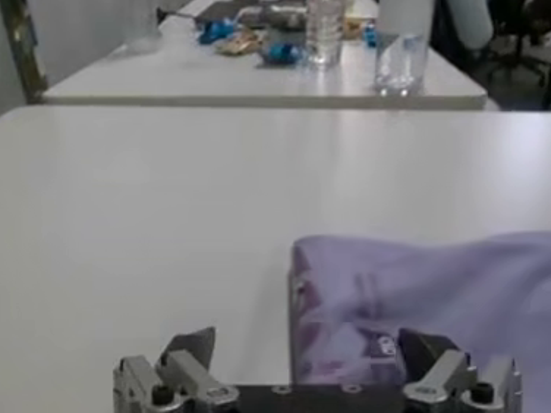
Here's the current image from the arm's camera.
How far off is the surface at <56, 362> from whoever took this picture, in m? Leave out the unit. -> 0.24
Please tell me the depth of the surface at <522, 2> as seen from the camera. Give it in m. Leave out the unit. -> 3.27
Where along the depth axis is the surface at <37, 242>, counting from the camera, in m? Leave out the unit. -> 0.34
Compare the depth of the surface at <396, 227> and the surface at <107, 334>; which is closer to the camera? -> surface at <107, 334>
